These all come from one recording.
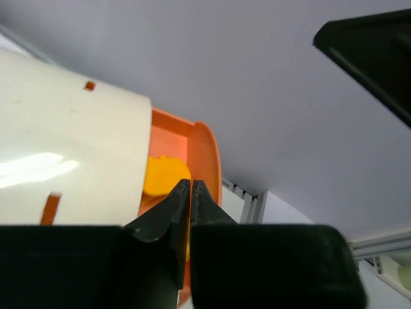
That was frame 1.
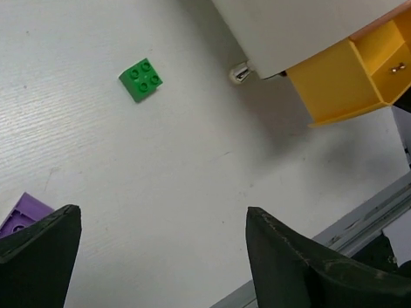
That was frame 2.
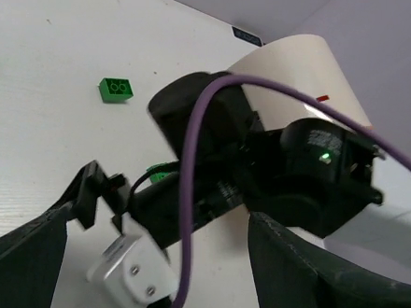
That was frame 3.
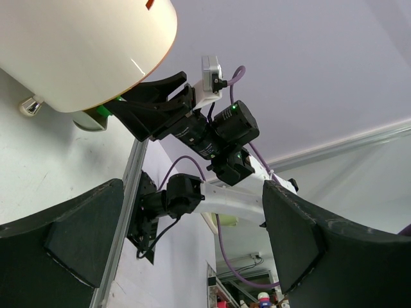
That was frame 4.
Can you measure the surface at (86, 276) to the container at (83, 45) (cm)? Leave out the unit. 25.6
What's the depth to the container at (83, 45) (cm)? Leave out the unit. 27.4
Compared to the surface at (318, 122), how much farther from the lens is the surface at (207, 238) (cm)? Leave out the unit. 25.2
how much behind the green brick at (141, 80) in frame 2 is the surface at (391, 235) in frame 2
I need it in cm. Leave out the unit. 20.5
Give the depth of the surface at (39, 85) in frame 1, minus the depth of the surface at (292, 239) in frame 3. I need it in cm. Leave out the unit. 7.4
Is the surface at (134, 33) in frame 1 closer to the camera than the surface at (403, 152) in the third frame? yes
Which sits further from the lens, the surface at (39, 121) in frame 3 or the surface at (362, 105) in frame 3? surface at (362, 105) in frame 3
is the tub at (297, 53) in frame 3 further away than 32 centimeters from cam yes
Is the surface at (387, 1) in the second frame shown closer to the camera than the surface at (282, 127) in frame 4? yes
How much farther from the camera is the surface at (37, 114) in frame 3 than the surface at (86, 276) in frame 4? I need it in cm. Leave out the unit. 40.5
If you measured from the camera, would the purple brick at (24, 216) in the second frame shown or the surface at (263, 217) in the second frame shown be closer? surface at (263, 217) in the second frame shown
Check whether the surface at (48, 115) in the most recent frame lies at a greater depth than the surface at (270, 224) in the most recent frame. yes
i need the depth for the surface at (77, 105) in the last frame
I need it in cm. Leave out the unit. 33.4
